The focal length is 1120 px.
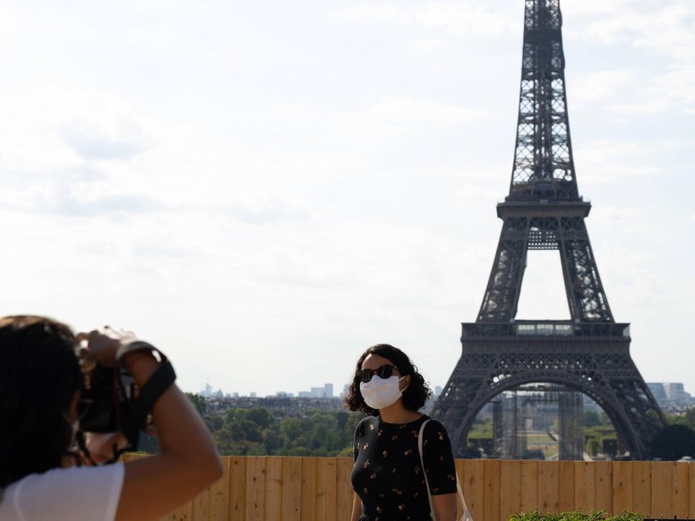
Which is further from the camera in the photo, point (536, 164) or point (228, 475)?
point (536, 164)

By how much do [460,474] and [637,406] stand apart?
153 feet

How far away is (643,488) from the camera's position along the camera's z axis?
41.3 ft

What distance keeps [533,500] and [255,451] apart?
57.3m

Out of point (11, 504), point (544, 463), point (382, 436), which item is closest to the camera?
point (11, 504)

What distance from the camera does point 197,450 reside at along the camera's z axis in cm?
270

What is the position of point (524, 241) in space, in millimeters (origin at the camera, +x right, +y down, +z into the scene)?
(9633, -1048, 61042)

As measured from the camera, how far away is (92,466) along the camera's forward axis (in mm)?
2715

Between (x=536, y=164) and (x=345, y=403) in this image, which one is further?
(x=536, y=164)

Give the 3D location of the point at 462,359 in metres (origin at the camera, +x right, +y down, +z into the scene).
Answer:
(6.07, 5.22, 59.15)

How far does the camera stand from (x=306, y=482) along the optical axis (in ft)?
41.2

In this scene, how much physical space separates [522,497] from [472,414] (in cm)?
4484

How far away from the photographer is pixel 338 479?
12494 millimetres

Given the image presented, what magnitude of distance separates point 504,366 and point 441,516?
54.5 meters

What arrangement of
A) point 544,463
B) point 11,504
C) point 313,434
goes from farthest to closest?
point 313,434, point 544,463, point 11,504

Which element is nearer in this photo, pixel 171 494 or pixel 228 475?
pixel 171 494

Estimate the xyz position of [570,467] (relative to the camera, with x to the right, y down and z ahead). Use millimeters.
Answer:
(2457, 2289, 12369)

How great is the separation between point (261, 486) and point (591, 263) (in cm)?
4984

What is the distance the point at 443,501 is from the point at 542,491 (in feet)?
23.4

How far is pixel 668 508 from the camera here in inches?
496

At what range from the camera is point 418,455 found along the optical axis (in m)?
5.84

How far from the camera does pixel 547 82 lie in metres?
61.4

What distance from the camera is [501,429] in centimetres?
7862
